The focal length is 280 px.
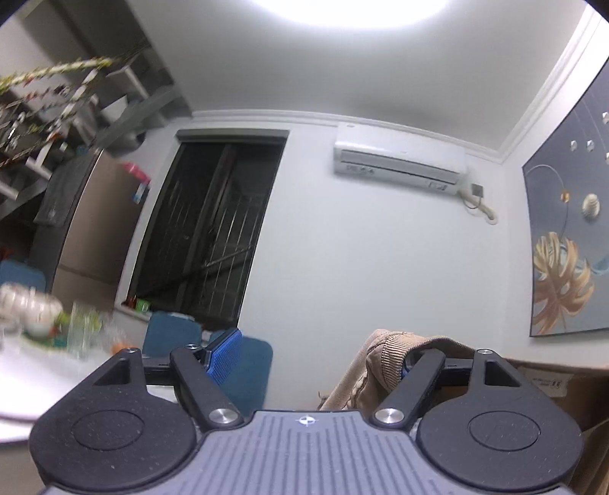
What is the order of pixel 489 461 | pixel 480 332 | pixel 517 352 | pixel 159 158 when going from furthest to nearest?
pixel 159 158 → pixel 480 332 → pixel 517 352 → pixel 489 461

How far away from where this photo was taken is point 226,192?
6.206 feet

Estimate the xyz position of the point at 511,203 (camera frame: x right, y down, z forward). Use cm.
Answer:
(127.1, -37.7, 140.7)

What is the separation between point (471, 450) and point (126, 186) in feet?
6.935

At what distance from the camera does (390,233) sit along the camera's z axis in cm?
156.6

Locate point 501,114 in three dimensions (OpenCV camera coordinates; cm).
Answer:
(116.5, -90.0, 123.2)

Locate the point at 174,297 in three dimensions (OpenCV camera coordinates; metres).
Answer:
(-0.856, 0.217, 1.727)

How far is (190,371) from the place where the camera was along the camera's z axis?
0.079 m

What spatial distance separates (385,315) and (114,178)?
187.3 centimetres

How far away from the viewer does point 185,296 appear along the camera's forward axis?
1.726 meters

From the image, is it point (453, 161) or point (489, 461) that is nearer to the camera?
point (489, 461)

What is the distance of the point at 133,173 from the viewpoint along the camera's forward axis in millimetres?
1667

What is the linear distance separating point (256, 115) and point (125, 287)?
155.0cm

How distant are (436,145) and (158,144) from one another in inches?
81.95

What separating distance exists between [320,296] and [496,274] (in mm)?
1057

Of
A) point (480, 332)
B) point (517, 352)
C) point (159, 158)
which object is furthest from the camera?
point (159, 158)

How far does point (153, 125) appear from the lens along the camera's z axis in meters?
2.055

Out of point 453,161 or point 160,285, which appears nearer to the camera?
point 453,161

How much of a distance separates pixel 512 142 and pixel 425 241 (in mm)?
928

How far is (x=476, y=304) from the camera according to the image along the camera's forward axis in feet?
4.582

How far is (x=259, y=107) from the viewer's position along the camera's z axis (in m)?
1.787

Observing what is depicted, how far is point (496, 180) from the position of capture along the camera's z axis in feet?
5.010

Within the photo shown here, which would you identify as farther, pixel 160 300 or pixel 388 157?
pixel 160 300
